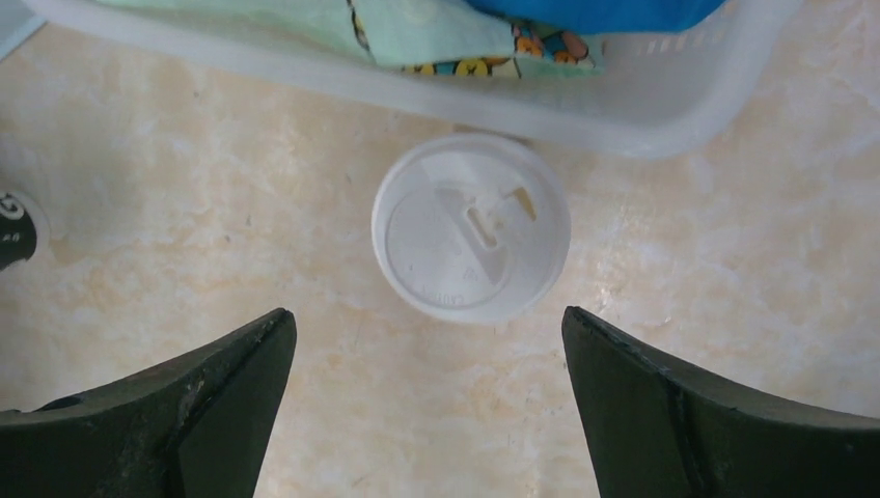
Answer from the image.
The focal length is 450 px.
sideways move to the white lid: Right: 1.7 centimetres
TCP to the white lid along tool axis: 5.4 centimetres
